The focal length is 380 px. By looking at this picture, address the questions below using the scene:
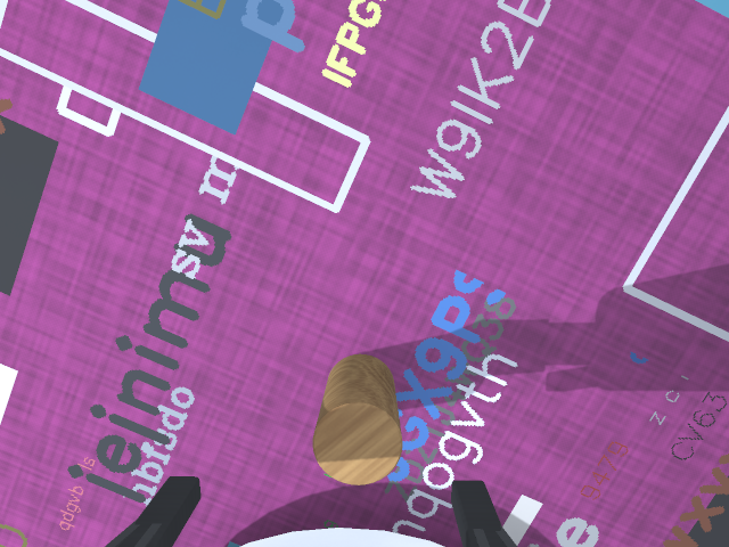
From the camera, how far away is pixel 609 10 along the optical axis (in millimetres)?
132

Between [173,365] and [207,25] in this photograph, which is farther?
[173,365]

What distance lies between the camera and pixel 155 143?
14.2 cm

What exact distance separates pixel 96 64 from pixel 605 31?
0.597ft

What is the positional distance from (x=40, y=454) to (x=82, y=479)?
2.1 centimetres

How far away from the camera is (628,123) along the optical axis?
138 mm

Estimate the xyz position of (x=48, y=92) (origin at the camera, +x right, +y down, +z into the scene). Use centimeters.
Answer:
(-11.6, -6.6, 13.9)

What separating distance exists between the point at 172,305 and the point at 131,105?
76mm

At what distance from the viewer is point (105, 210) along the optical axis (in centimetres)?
14.6

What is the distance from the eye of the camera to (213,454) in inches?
6.35

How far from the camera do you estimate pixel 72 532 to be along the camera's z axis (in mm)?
168

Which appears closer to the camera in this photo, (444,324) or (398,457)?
(398,457)

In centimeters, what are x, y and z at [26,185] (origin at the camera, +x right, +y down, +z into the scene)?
(-12.9, -3.4, 14.5)

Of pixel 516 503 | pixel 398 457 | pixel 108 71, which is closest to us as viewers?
pixel 398 457

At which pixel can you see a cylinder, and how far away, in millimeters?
(359,422), 114 millimeters

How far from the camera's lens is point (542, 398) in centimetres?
15.5

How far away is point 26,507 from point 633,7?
31.3 cm

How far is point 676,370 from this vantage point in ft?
0.50
